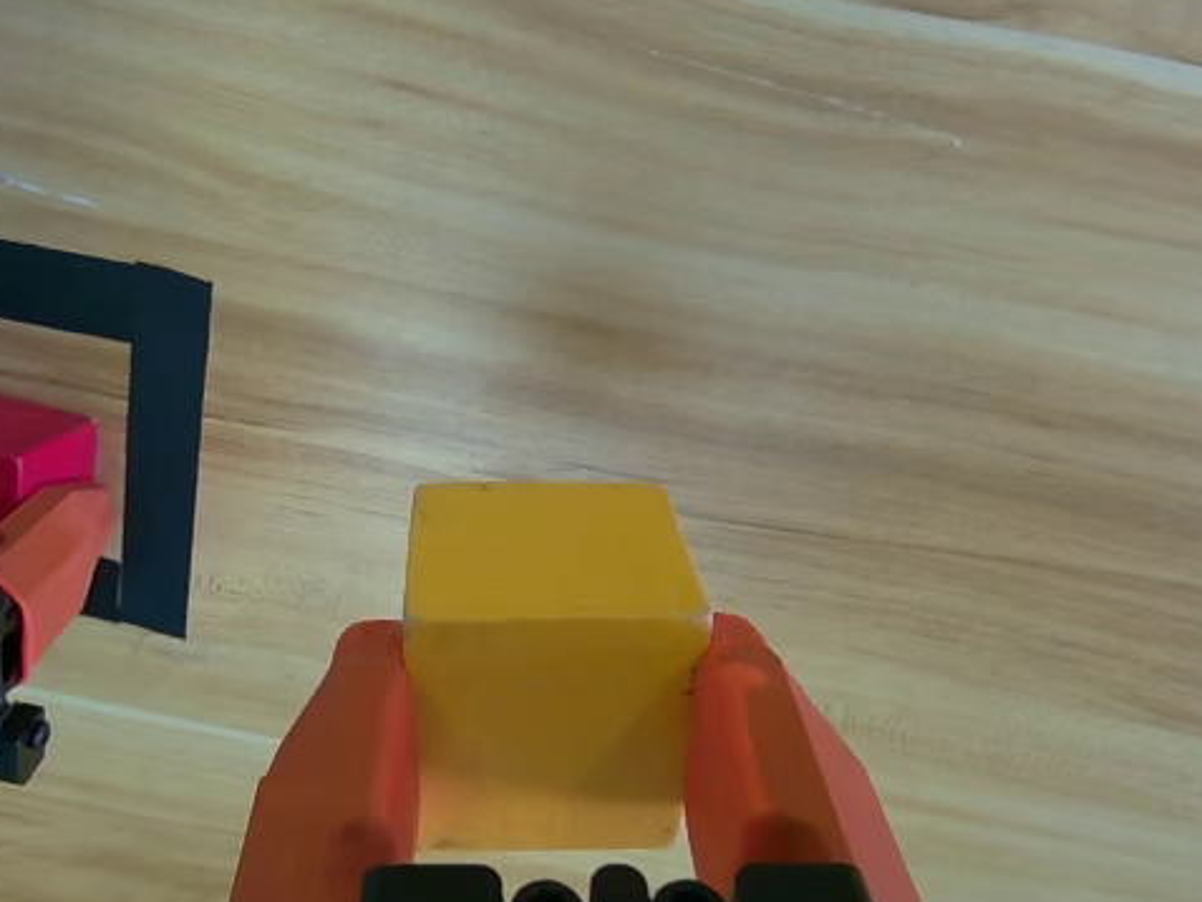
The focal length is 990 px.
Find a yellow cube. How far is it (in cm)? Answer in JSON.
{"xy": [560, 626], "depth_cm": 12.7}
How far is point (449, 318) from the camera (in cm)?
24.6
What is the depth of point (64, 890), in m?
0.330
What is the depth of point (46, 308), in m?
0.251
